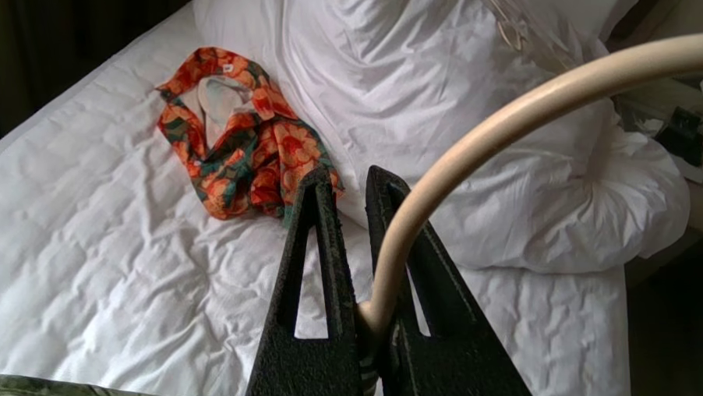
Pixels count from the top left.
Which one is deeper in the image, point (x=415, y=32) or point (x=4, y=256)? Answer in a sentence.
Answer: Point (x=415, y=32) is further.
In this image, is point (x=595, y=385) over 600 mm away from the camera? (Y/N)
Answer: Y
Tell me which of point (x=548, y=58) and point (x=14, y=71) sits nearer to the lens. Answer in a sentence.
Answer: It's point (x=548, y=58).
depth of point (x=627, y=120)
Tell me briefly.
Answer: 1547 mm.
